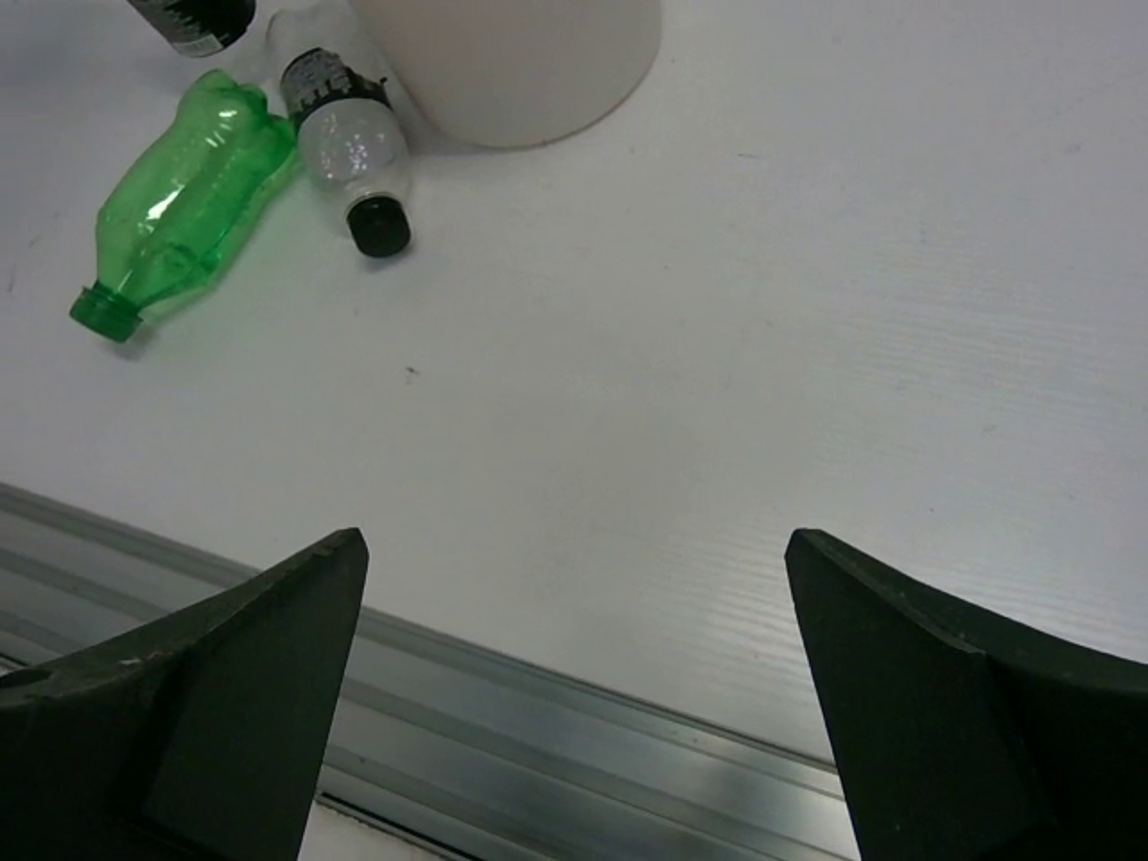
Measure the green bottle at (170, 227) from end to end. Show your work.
True size ≈ 15.7 cm
Opposite edges: (94, 331), (265, 100)
Size in the image = √((265 - 94)² + (331 - 100)²) = 287 px
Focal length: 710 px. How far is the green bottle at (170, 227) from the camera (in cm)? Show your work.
Distance from the camera = focal length × true size / size in the image = 710 × 15.7 / 287 = 38.8 cm
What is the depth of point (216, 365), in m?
0.387
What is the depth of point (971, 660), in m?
0.079
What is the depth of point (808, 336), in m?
0.321
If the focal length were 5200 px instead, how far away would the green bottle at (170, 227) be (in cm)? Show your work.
Distance from the camera = focal length × true size / size in the image = 5200 × 15.7 / 287 = 284.5 cm
